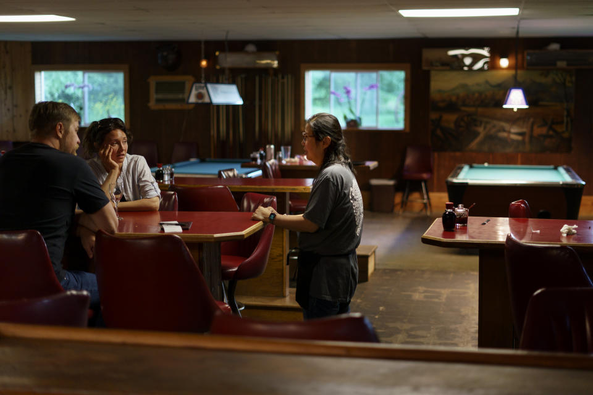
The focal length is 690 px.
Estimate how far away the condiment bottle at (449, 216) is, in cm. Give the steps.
Endpoints: (449, 201), (449, 231)
Actual size ≈ 15.6 cm
Size in pixels = 231 - 201 = 30 px
Depth = focal length * actual size / size in pixels = 690 * 15.6 / 30 = 358.8 cm
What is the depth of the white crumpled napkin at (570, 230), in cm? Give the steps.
Endpoints: (560, 230), (577, 230)
Actual size ≈ 8.6 cm
Size in pixels = 577 - 560 = 17 px
Depth = focal length * actual size / size in pixels = 690 * 8.6 / 17 = 349.1 cm
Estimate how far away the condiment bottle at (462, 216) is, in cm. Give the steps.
Endpoints: (461, 203), (463, 226)
Actual size ≈ 12.3 cm
Size in pixels = sqrt((463 - 461)^2 + (226 - 203)^2) = 23 px
Depth = focal length * actual size / size in pixels = 690 * 12.3 / 23 = 369.0 cm
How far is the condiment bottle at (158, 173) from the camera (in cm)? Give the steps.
Endpoints: (159, 163), (158, 182)
Actual size ≈ 16.3 cm
Size in pixels = sqrt((159 - 158)^2 + (182 - 163)^2) = 19 px
Depth = focal length * actual size / size in pixels = 690 * 16.3 / 19 = 591.9 cm
